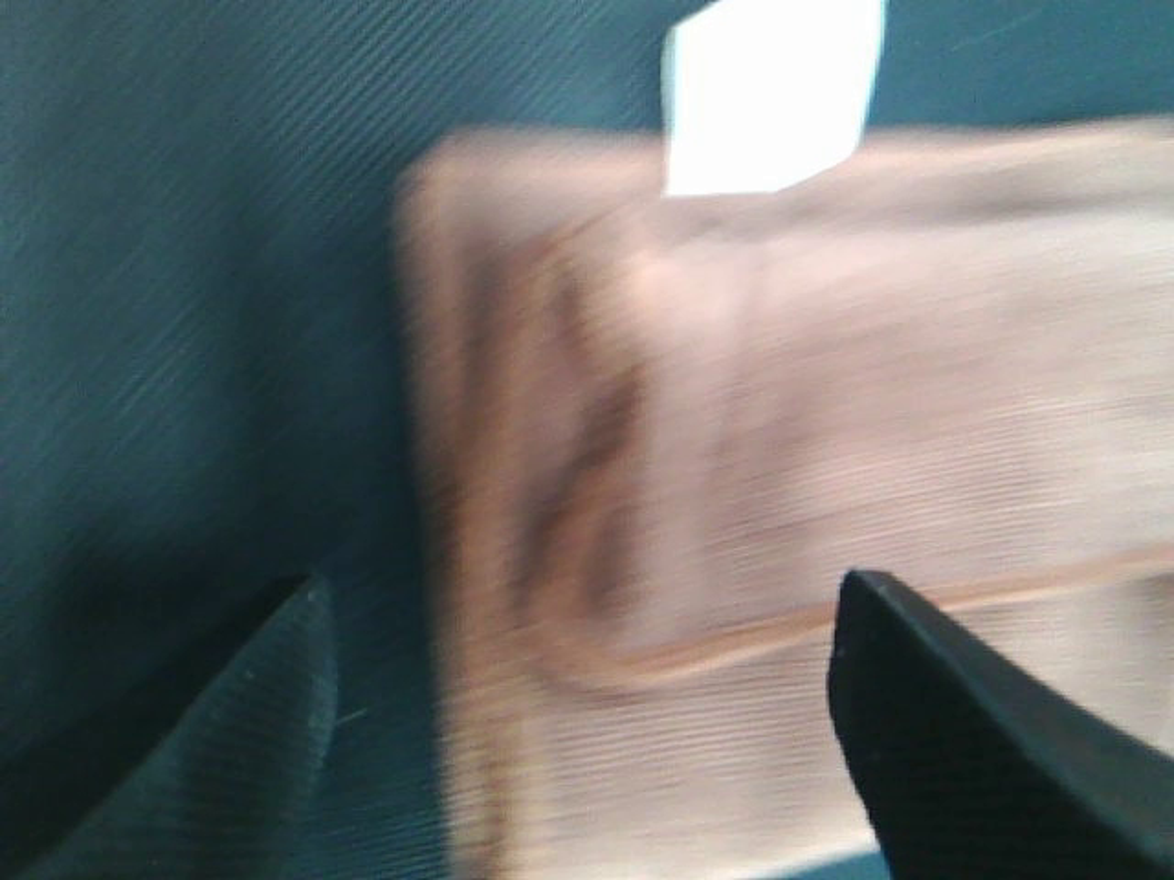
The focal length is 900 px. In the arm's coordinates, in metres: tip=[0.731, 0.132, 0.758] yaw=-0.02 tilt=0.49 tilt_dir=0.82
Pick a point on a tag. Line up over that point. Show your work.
Tag: pixel (769, 92)
Spot straight below the gripper: (536, 603)
Gap right in the picture ≈ 0.040 m
Gap up in the picture ≈ 0.084 m
Picture right, in the arm's axes = (cos(yaw), sin(yaw)) = (cos(-0.02), sin(-0.02)) = (1.000, -0.020)
Picture up, in the arm's axes = (-sin(yaw), cos(yaw)) = (0.020, 1.000)
Move = gap right · picture right + gap up · picture up = 0.040 · (1.000, -0.020) + 0.084 · (0.020, 1.000) = (0.042, 0.083) m
Target = tip + move = (0.731, 0.132) + (0.042, 0.083) = (0.773, 0.215) m
Length of the move = √(0.042² + 0.083²) = 0.093 m
Lined up before moving (within 0.02 m)? 0.093 ≥ 0.02, so no
